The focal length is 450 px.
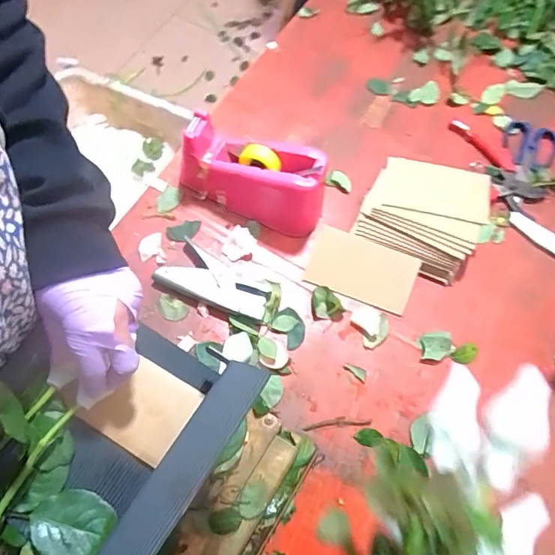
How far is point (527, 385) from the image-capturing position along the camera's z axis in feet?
1.084

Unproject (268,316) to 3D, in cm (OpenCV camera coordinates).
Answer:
(-1.3, 5.2, 58.5)

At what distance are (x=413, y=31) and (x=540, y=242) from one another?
1.372 ft

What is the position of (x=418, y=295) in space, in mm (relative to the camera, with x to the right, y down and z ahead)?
(187, 26, 618)

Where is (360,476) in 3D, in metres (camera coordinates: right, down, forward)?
(0.095, 0.233, 0.515)

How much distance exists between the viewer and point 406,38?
811 millimetres

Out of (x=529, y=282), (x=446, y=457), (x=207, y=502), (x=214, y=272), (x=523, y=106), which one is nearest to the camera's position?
(x=446, y=457)

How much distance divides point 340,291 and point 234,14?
6.109 ft

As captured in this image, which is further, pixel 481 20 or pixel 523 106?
pixel 481 20

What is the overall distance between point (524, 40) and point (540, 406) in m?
0.736

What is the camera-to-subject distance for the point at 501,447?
325 mm

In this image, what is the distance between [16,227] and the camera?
302mm

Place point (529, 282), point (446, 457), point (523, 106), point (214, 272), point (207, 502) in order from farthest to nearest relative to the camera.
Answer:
point (523, 106), point (529, 282), point (214, 272), point (207, 502), point (446, 457)

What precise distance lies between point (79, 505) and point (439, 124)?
0.722 m

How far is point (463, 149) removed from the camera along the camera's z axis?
0.718 metres

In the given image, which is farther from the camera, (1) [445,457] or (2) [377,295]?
(2) [377,295]

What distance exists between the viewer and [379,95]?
772 mm

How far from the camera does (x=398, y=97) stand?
30.16 inches

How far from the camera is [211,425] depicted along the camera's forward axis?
1.121 ft

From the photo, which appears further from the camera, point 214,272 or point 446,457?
point 214,272

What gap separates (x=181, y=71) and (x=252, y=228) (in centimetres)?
154.3

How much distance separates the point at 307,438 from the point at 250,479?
8.5cm

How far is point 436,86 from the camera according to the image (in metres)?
0.755
